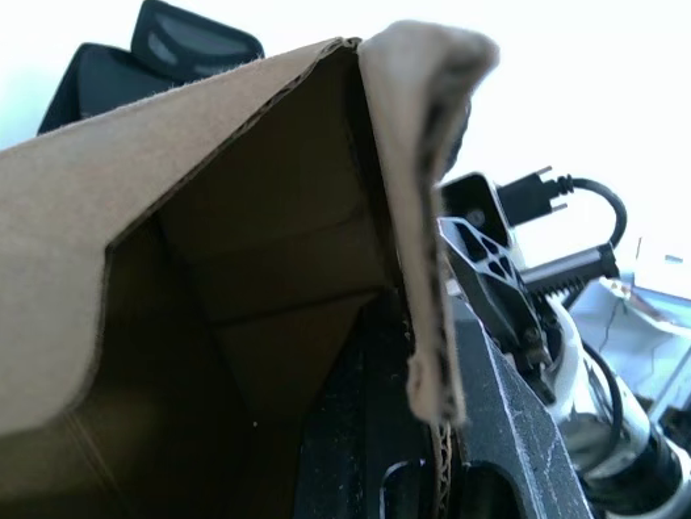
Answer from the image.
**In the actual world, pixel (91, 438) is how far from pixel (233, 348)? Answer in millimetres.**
Approx. 44 millimetres.

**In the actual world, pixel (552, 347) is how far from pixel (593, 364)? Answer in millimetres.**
Approx. 102 millimetres.

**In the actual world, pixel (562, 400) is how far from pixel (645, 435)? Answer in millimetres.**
Approx. 116 millimetres.

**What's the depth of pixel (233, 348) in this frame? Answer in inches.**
Approx. 5.5 inches.

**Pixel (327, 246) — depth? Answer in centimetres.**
Approx. 12.0 centimetres.

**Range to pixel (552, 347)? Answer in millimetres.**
Approx. 195 millimetres.

